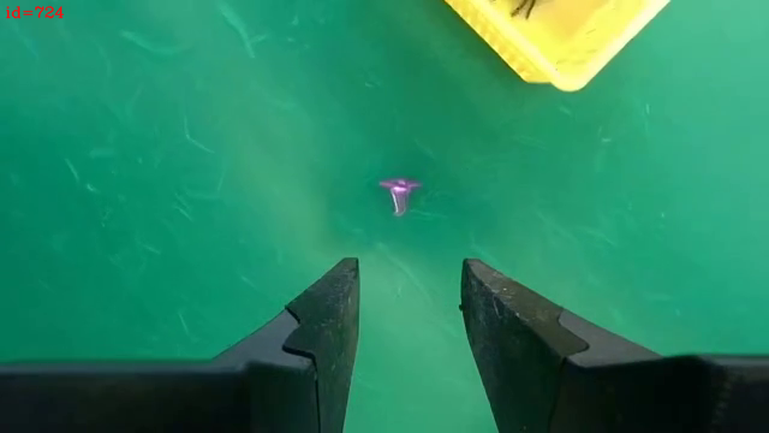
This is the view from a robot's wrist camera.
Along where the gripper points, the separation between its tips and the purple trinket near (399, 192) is 0.126 meters.
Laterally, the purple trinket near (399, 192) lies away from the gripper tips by 0.002 meters to the left.
